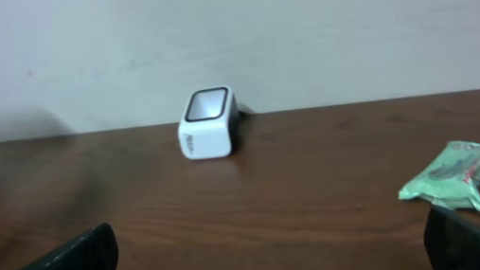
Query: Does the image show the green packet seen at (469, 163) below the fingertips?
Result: no
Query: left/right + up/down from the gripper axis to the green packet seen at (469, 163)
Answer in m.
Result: 0.222m right; 0.097m down
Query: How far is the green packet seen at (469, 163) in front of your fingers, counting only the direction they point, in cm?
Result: 21.3cm
